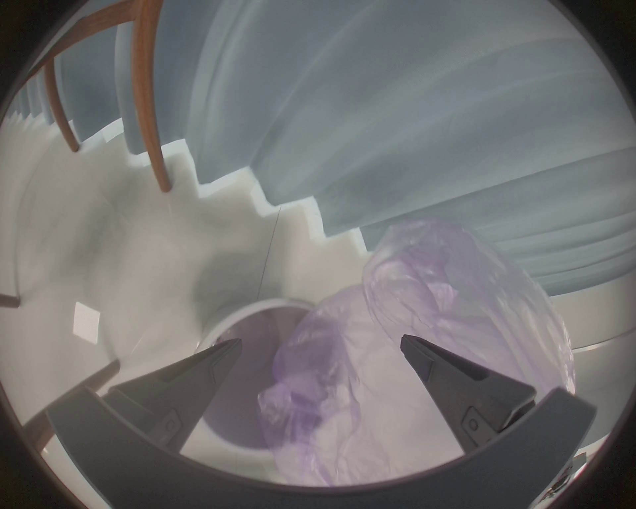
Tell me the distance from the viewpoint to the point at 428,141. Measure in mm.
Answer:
It's about 251 millimetres away.
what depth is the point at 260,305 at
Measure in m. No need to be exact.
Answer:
The depth is 0.19 metres.
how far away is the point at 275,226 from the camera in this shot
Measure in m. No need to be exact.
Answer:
Close to 0.47 metres.
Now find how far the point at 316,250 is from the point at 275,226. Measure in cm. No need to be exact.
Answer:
I get 15 centimetres.
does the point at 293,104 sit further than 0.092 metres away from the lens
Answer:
Yes.
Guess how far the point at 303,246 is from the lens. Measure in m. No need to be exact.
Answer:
About 0.52 metres from the camera.
